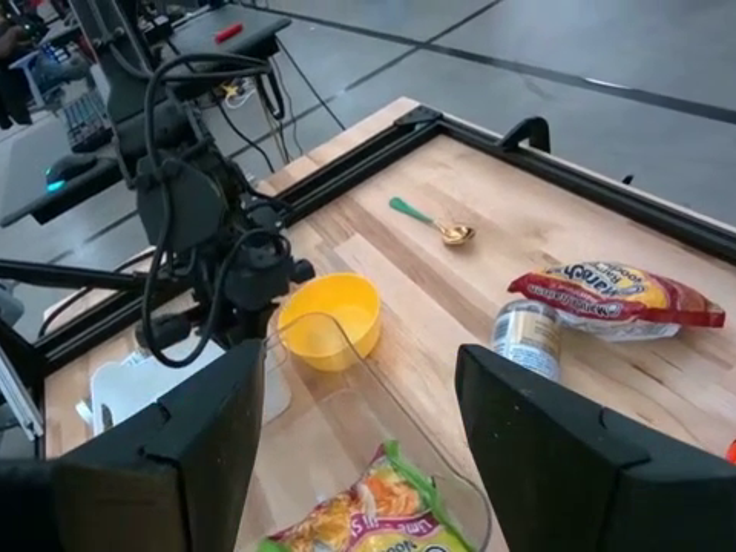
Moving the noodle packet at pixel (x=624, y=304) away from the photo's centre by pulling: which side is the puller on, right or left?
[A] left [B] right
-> [B] right
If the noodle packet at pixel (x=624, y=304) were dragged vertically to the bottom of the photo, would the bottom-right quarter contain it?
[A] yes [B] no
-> [A] yes
